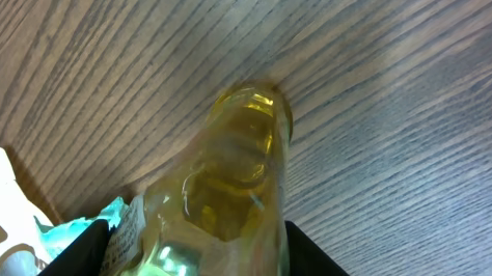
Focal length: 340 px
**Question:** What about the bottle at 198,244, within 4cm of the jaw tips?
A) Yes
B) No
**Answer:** A

